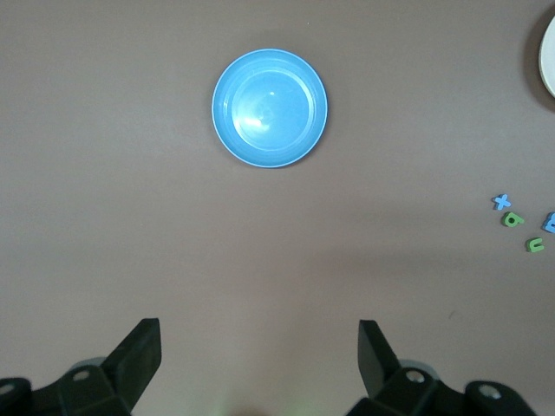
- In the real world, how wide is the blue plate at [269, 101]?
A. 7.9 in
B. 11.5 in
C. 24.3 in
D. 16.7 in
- A
